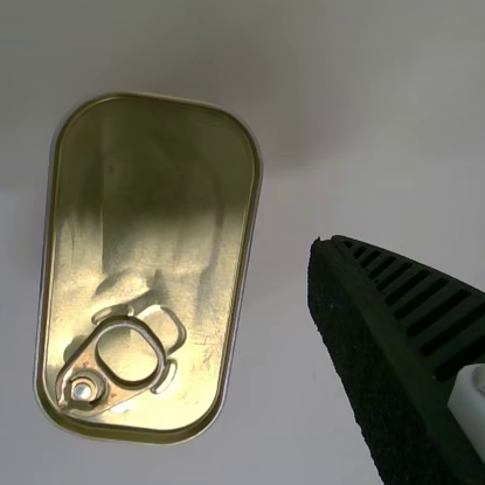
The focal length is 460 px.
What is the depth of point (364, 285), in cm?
9.3
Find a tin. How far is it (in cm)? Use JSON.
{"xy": [151, 187], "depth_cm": 12.4}
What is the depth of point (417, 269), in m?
0.09
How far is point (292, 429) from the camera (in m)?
0.19
